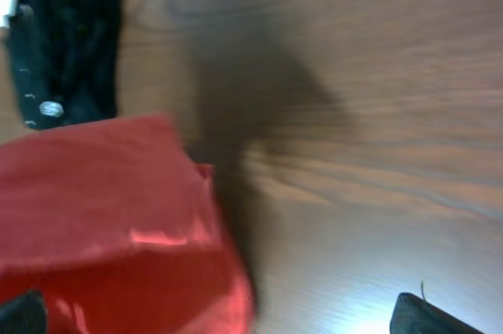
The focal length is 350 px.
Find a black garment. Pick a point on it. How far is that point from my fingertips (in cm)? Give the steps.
Where the fingertips would meet: at (218, 319), depth ≈ 9.5 cm
Black garment: at (63, 35), depth ≈ 50.0 cm
Ahead = object depth − fingertip depth = 50.0 − 9.5 = 40.5 cm
Right of the fingertips ≈ -22.4 cm
Down from the fingertips ≈ -26.0 cm
Total distance = √(ahead² + right² + down²) = √(40.5² + (-22.4)² + (-26.0)²) = 53.1 cm
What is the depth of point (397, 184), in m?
0.27
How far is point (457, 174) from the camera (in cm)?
24.6
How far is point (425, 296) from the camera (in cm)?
25.6
